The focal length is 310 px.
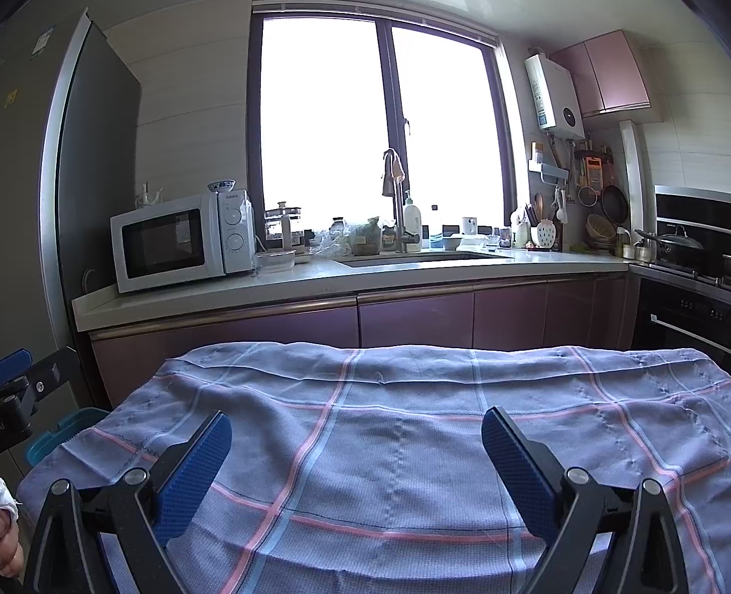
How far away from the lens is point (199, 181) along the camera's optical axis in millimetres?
1082

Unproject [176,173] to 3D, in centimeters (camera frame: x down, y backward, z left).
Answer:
(-53.8, -104.2, 77.8)

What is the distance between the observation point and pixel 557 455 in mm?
210

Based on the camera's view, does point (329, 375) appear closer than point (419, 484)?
No

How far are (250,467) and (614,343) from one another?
1.701 metres

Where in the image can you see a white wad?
(2,494)

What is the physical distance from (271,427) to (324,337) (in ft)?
1.518

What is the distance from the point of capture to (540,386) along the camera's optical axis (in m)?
0.327

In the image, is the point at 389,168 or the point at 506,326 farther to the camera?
the point at 389,168

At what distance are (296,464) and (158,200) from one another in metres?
1.115

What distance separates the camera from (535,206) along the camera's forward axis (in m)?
1.517

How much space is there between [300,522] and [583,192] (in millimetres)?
2229

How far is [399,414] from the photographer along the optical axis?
0.300 meters

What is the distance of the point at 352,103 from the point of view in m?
1.325

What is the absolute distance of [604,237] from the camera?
1.512 metres

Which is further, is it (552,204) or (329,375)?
(552,204)

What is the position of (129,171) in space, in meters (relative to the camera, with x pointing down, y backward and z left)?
(-0.558, -0.928, 0.966)

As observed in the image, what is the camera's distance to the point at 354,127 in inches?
53.20
